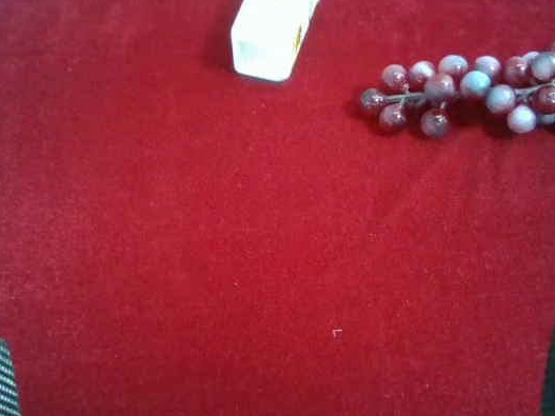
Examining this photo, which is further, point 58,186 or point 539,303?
point 58,186

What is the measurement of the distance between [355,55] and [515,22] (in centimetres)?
12.2

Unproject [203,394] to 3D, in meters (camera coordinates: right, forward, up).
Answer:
(-0.041, 0.351, -0.103)

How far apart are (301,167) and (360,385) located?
0.481 feet

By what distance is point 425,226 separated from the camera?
40.2cm

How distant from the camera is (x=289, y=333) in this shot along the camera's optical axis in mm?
368

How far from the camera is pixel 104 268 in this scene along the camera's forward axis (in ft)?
1.28

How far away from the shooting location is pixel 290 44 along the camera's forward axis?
0.44 m

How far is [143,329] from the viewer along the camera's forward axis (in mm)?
370

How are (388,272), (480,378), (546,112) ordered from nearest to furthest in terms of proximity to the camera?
(480,378), (388,272), (546,112)

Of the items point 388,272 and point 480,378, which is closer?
point 480,378

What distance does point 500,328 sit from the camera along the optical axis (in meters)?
0.37

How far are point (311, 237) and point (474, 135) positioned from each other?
134mm

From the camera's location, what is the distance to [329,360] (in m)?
0.36

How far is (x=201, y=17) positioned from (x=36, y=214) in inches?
7.69

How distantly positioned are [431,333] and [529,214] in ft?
0.34

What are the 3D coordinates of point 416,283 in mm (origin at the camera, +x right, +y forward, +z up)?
(82, 383, -45)

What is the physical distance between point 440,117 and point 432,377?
169 mm

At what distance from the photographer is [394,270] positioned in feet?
1.27

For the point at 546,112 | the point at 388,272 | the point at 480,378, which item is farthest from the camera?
the point at 546,112

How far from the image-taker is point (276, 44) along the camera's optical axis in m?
0.43

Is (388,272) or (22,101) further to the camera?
(22,101)

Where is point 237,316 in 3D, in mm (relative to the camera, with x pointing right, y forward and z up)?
(-23, 374, -64)
